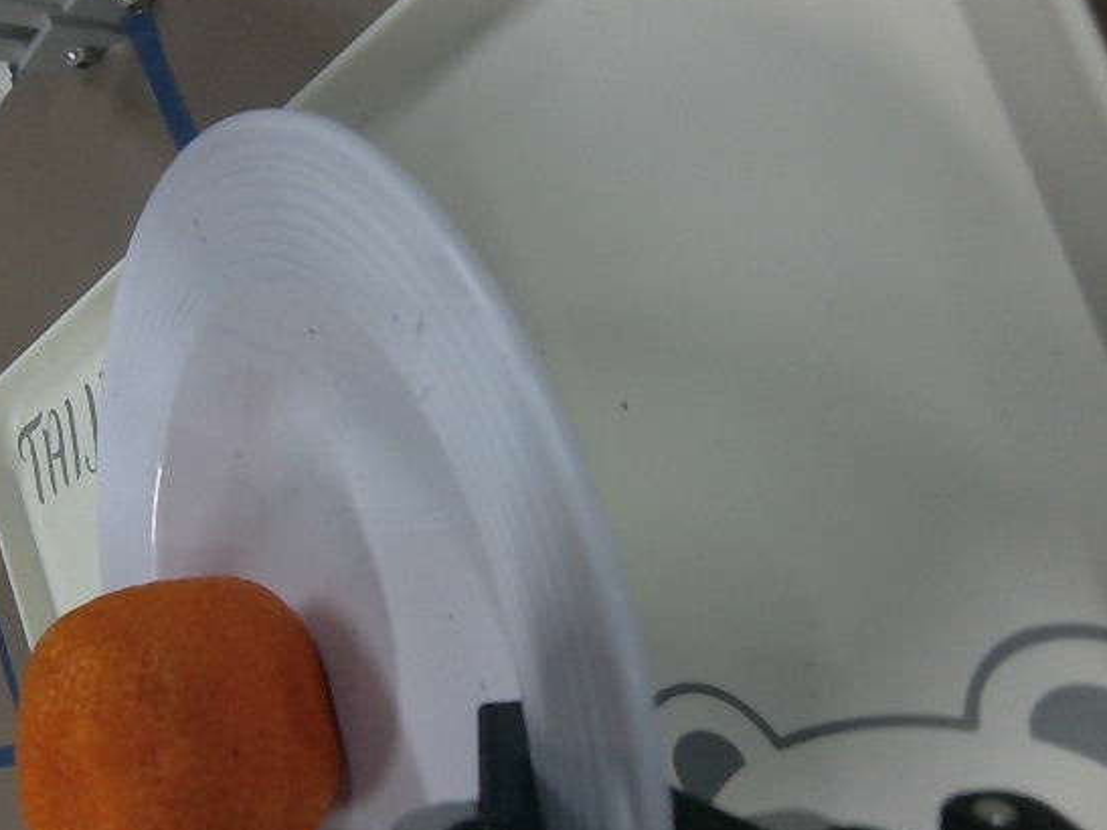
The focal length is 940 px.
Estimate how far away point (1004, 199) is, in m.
0.141
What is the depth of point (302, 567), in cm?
26.6
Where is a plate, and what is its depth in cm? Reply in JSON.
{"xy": [332, 428], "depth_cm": 24.6}
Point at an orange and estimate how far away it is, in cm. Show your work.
Position in the image: (179, 737)
Edge pixels: (18, 774), (331, 708)
Apparent size = √((331 - 18)² + (774 - 708)²) = 320 px
Physical size ≈ 8.7 cm
Depth = focal length · physical size / apparent size = 940 · 8.7 / 320 = 25.6 cm
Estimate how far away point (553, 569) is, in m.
0.137
